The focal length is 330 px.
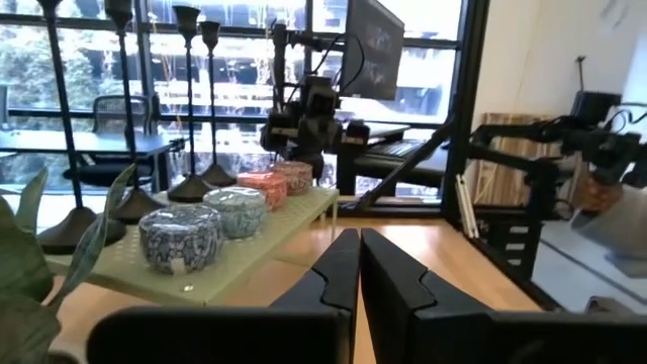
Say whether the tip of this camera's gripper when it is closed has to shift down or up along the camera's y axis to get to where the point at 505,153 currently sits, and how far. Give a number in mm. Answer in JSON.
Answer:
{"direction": "up", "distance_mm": 105}

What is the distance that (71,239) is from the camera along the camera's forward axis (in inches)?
11.10

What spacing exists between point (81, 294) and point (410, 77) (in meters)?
3.366

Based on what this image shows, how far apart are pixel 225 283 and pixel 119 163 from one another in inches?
100.26

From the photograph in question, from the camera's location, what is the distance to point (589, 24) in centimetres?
305.6

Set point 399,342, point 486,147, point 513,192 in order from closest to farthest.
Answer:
point 399,342 < point 486,147 < point 513,192

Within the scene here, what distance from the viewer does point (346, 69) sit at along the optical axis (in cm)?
115.3

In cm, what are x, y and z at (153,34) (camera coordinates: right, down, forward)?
(-165.6, -143.6, 309.6)

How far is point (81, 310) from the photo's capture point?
1.348 feet

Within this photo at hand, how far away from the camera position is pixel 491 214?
2.630ft

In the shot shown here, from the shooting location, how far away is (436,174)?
1.027m

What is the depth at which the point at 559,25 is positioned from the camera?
3.057 metres

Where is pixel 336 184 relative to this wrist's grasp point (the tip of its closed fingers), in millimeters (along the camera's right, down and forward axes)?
(24, -22, 1063)

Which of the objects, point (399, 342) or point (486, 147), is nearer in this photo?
point (399, 342)

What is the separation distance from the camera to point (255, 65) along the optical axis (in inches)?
128.54

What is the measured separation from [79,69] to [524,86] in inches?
168.61

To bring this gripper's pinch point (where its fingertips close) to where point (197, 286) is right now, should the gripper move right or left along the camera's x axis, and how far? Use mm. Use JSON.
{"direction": "left", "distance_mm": 104}

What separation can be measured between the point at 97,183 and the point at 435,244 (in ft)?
8.137

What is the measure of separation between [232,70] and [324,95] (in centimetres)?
298.0

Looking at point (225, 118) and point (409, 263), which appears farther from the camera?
point (225, 118)

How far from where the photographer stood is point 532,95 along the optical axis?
3216 mm

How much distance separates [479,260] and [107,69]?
11.931 ft

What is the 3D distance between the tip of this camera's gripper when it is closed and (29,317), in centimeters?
20.0

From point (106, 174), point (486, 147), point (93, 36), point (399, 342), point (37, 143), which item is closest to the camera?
point (399, 342)

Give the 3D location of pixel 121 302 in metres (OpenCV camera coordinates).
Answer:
(-0.272, 0.156, 0.431)

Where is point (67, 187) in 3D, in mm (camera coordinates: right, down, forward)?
(-2434, 22, 3038)

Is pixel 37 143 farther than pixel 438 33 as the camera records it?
No
